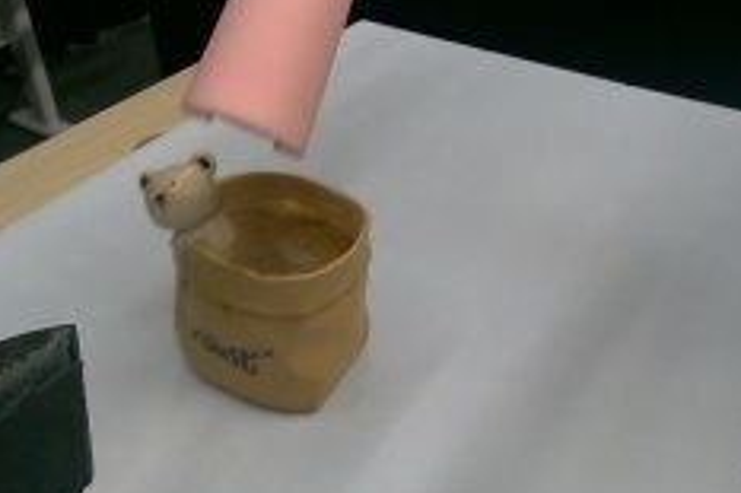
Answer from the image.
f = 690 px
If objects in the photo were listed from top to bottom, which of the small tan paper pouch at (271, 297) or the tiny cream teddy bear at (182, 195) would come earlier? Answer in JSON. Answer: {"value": "the tiny cream teddy bear"}
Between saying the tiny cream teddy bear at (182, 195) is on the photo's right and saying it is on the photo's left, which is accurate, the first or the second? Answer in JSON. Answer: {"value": "the second"}
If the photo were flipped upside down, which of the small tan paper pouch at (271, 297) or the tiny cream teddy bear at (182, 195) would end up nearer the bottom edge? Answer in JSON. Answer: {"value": "the tiny cream teddy bear"}
